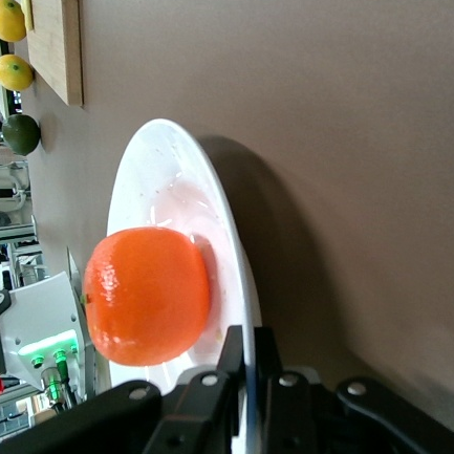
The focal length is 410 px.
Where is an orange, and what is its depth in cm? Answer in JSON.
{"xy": [146, 295], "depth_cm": 18.8}
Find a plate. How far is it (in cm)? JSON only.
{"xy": [170, 176], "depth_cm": 23.1}
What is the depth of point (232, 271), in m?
0.20
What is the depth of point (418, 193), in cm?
11.7
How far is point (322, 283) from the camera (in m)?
0.16
